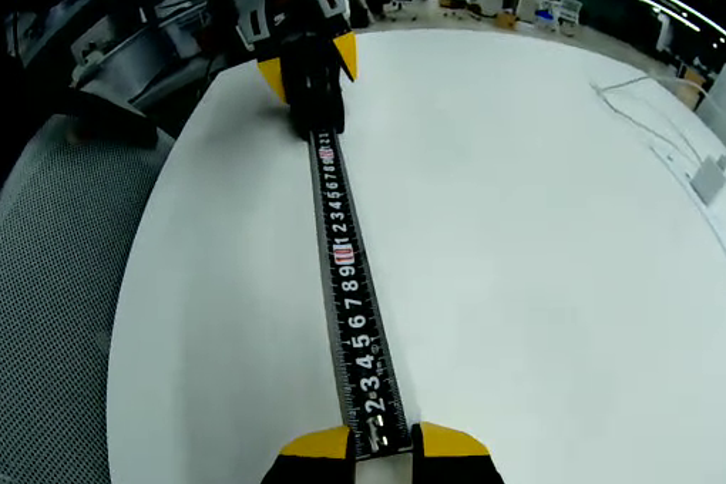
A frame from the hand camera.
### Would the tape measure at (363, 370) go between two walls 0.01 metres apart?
No.

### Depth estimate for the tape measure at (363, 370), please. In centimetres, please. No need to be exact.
13 centimetres from the camera.

